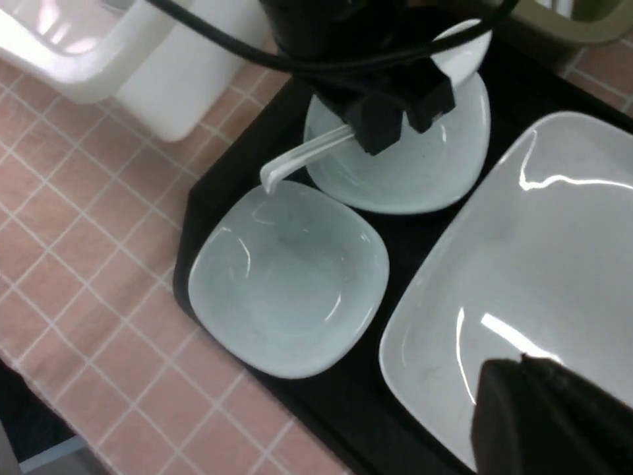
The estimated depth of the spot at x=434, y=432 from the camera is 15.1 in.
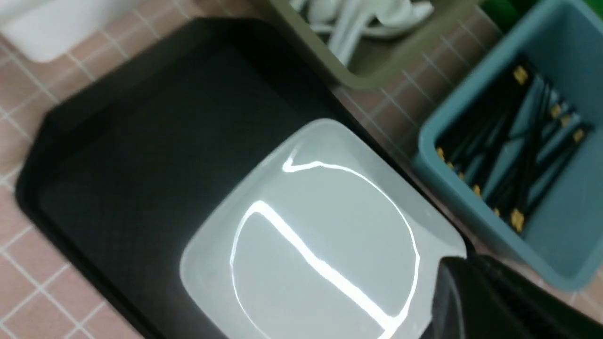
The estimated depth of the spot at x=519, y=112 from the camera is 22.1 in.
